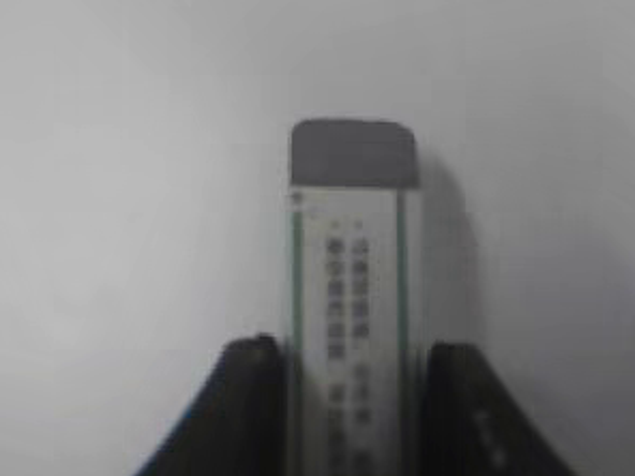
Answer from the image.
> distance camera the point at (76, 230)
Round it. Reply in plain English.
The camera is separated from the point at (76, 230) by 6 inches.
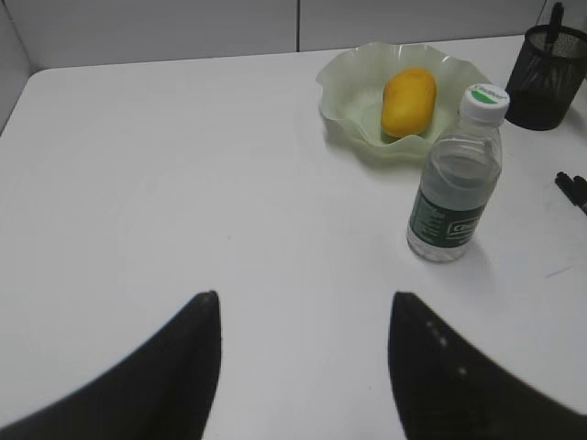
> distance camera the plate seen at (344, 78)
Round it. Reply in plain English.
The camera is separated from the plate seen at (344, 78) by 23 inches.
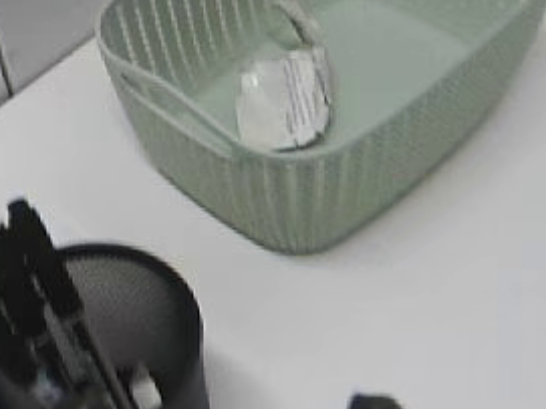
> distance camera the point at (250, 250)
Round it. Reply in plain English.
The camera is separated from the point at (250, 250) by 19 inches.
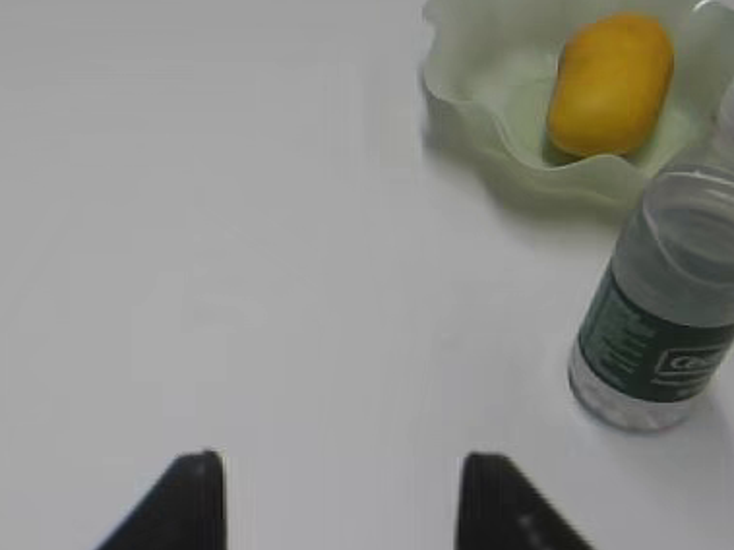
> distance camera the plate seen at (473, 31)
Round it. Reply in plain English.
The camera is separated from the plate seen at (473, 31) by 23 inches.
